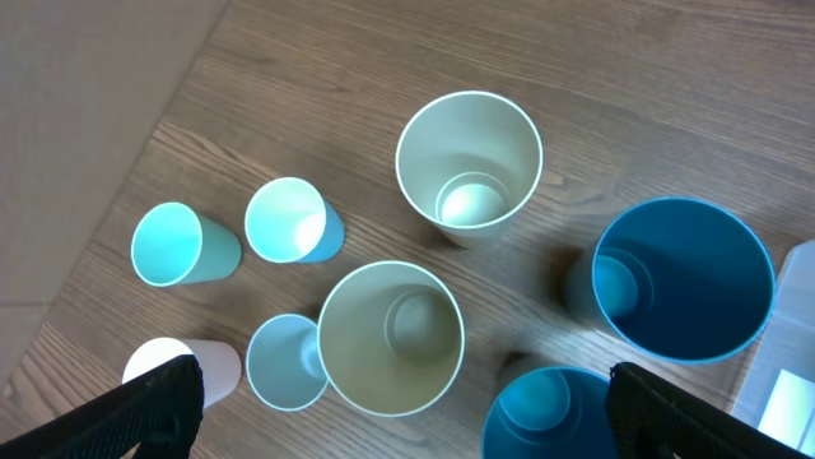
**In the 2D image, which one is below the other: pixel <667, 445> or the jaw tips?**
Pixel <667, 445>.

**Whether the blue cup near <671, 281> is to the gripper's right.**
Yes.

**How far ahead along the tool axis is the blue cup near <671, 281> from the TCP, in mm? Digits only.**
187

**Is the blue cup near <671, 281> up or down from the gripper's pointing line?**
down

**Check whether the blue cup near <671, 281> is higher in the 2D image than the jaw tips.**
Yes.

